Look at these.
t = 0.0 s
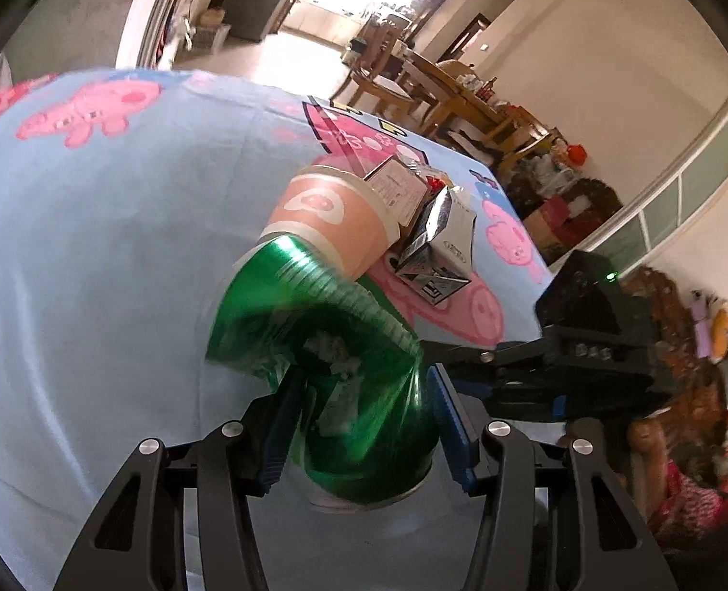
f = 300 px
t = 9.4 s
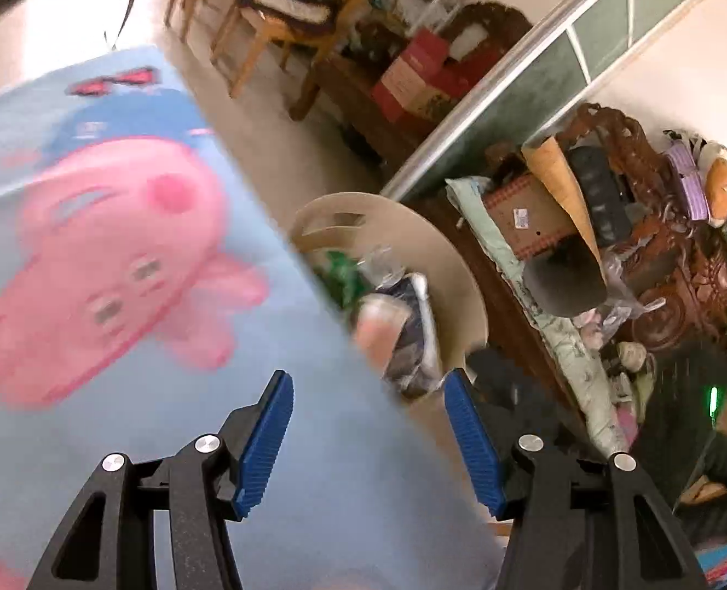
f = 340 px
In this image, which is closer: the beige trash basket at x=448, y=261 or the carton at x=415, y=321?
carton

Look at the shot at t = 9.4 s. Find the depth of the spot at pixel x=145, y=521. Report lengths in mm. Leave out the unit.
54

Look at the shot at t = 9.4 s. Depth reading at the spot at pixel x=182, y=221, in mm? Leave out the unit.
170

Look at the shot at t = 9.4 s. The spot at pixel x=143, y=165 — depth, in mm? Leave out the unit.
168

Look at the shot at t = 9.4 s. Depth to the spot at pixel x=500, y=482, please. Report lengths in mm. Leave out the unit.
64

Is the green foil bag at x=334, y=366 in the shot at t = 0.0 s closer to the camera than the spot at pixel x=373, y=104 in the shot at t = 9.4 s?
Yes

